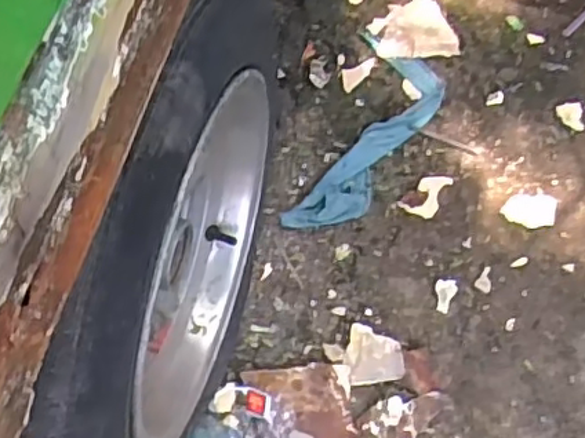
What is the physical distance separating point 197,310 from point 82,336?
380 mm

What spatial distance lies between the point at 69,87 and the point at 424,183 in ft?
2.27

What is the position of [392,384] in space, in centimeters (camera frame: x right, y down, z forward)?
(11.5, 19.1, 90.4)

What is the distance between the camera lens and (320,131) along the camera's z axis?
1.01 meters

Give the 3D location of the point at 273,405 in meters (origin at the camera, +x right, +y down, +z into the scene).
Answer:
(-0.021, 0.210, 0.887)

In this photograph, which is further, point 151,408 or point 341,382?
point 341,382

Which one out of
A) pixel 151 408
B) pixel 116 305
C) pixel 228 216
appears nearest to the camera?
pixel 116 305

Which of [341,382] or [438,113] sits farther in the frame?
[438,113]

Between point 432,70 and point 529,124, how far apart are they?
14.4 centimetres

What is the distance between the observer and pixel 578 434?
2.898 ft

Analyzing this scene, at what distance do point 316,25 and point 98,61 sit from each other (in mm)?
743

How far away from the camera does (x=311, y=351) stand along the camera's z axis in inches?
36.60

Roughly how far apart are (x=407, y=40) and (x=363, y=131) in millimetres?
147

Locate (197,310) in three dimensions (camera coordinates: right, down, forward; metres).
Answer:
(-0.102, 0.099, 0.856)

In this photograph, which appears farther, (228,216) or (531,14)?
(531,14)

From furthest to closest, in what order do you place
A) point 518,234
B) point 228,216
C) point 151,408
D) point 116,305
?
point 518,234, point 228,216, point 151,408, point 116,305

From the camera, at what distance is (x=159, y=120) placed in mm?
500

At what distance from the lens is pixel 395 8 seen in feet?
3.52

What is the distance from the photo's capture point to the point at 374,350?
91.6cm

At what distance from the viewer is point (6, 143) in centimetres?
31.9

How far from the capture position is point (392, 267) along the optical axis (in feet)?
3.13

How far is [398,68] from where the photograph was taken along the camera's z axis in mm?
1046

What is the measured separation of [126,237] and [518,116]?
0.68 m
